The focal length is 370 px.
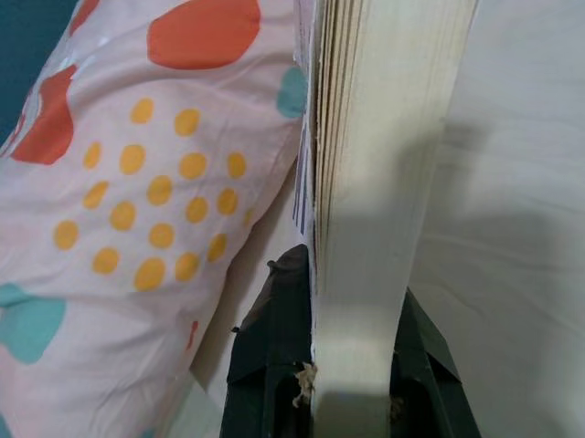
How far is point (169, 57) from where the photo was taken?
21.5cm

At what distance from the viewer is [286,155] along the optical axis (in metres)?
0.258

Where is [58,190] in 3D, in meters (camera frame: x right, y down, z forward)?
(-0.137, -0.013, 0.218)

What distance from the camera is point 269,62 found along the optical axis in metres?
0.226

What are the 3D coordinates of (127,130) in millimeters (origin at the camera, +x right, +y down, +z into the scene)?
(-96, -48, 216)

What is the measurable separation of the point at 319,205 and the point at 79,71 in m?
0.236

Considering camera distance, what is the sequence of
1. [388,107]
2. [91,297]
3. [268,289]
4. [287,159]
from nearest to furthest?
[388,107]
[268,289]
[91,297]
[287,159]

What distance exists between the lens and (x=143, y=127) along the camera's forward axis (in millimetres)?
214

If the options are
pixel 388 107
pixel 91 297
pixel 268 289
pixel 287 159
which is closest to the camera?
pixel 388 107

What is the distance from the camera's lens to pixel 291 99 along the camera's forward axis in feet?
0.801

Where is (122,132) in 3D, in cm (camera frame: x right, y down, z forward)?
(-9.9, -4.7, 21.6)

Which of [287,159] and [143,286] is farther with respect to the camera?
[287,159]

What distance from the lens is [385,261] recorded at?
2.45 inches

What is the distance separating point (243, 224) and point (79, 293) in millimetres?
104

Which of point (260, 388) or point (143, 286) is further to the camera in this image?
point (143, 286)

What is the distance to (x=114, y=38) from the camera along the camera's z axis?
232 millimetres

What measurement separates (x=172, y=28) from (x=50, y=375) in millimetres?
206

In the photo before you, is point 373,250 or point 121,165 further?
point 121,165

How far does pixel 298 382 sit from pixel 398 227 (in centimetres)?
3.2

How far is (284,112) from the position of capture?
245 millimetres

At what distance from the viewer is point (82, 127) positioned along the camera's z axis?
0.227 meters

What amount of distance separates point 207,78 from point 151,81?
3.4 centimetres
